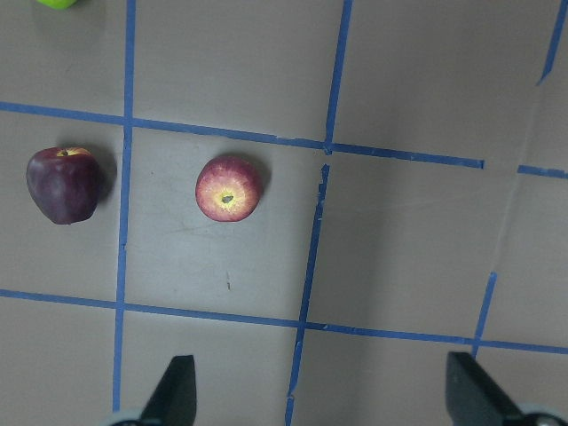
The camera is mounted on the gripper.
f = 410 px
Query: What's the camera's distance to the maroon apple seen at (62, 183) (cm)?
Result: 43.8 cm.
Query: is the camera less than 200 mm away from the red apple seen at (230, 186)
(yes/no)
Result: No.
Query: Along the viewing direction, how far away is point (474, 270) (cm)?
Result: 53.7 cm.
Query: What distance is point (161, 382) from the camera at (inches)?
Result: 4.9 in.
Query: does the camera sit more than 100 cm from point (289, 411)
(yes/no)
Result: No.
